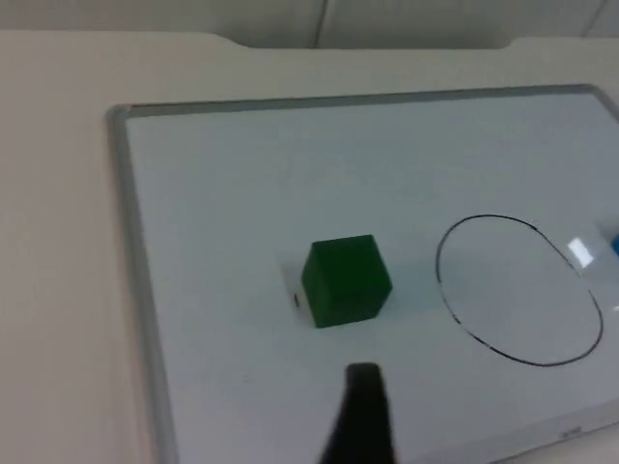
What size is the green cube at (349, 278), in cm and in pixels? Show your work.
Real span ~ 6.8 cm
Edge pixels: (303, 287), (388, 272)
Span in the image = sqrt((388 - 303)**2 + (287 - 272)**2) = 86 px
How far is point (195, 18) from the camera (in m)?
0.659
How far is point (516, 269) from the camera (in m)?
0.529
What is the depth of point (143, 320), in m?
0.427
